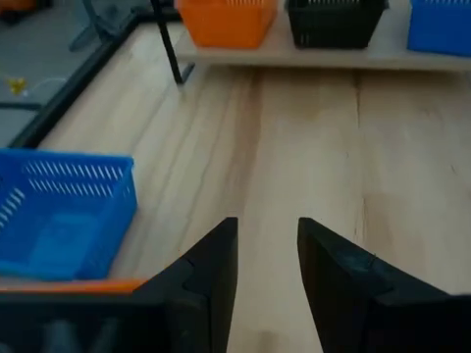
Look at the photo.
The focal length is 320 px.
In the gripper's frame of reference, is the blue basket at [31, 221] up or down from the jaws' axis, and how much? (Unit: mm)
down 92

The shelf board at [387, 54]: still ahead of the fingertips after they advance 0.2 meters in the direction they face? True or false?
True.

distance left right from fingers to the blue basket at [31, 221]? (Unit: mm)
left 224

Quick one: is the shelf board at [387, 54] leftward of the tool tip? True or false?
False.

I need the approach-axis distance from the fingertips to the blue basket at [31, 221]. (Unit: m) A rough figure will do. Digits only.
0.18

